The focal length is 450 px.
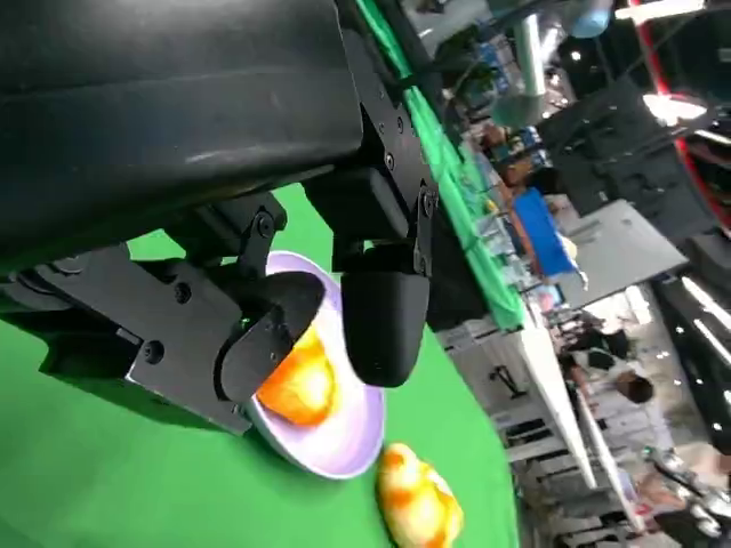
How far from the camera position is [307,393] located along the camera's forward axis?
0.32 metres

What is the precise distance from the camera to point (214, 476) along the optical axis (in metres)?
0.26

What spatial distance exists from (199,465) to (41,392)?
0.306 ft

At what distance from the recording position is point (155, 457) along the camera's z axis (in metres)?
0.23

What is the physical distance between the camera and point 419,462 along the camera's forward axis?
1.395 ft

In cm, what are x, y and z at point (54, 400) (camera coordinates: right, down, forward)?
(-14.6, 5.8, 20.5)

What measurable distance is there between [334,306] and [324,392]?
0.14 meters

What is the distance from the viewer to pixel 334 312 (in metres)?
0.47

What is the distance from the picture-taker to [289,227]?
18.69 inches

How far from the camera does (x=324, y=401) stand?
33.6cm

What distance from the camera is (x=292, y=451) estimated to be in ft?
1.01

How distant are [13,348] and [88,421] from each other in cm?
4.7

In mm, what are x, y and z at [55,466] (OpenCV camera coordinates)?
(-138, 84, 194)

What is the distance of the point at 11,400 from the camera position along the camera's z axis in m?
0.19

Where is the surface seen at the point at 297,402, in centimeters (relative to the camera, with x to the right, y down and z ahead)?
(-5.2, 9.0, 31.8)
